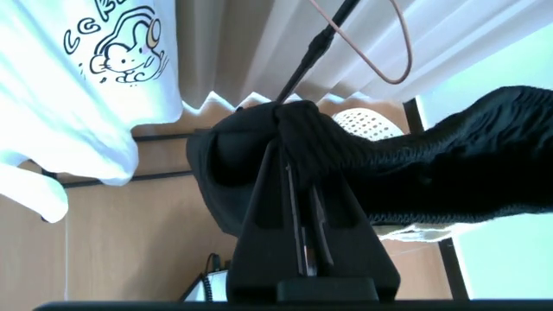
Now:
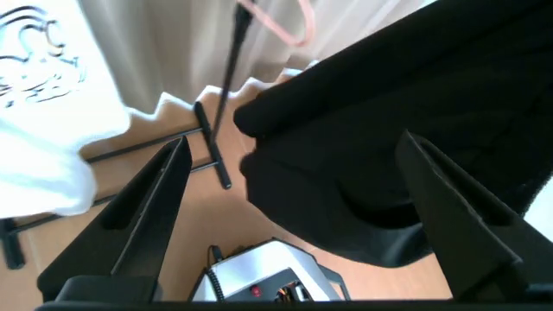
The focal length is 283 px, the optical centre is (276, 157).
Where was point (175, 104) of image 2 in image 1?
[220, 105]
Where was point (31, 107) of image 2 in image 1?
[118, 86]
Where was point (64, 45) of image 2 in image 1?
[158, 40]
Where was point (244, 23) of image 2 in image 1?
[317, 53]
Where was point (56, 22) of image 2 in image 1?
[159, 20]
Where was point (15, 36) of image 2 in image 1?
[130, 28]
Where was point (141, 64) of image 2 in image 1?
[204, 64]
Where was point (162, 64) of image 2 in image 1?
[220, 67]
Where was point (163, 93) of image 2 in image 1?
[211, 92]
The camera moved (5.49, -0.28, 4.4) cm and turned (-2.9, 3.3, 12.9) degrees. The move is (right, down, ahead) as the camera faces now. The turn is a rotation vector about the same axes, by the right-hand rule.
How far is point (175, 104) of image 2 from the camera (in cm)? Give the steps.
Match in image 1: (220, 105)
Lens distortion: small
Corrected for the turn = (220, 105) rotated by (2.9, -3.3, -12.9) degrees = (190, 105)
Parallax in x = 190 − 175 = 15 px
Pixels from centre = 190 − 276 = -86 px
Depth = (focal length × move right − pixels from centre × move ahead) ÷ parallax = (283 × 5.49 − (-86) × 4.4) ÷ 15 = (1553.67 − (-378.4)) ÷ 15 = 1932.07 ÷ 15 = 128.8 cm
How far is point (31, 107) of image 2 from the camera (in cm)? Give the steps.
Match in image 1: (118, 86)
Lens distortion: small
Corrected for the turn = (118, 86) rotated by (2.9, -3.3, -12.9) degrees = (80, 109)
Parallax in x = 80 − 31 = 49 px
Pixels from centre = 80 − 276 = -196 px
Depth = (focal length × move right − pixels from centre × move ahead) ÷ parallax = (283 × 5.49 − (-196) × 4.4) ÷ 49 = (1553.67 − (-862.4)) ÷ 49 = 2416.07 ÷ 49 = 49.3 cm
